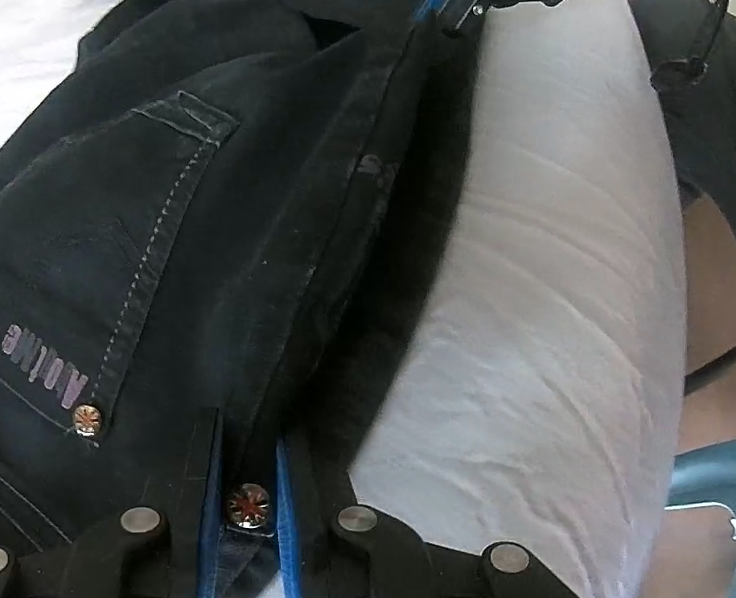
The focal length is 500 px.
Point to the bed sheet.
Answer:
(527, 277)

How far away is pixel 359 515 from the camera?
7.9cm

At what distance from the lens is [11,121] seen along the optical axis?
1.040 ft

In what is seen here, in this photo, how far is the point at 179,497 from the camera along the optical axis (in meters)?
0.080

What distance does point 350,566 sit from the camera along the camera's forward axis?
7.0 centimetres

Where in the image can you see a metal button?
(248, 501)

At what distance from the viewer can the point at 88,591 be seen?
5.1cm

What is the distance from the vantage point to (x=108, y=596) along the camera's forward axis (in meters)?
0.051

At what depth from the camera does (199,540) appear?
0.071m
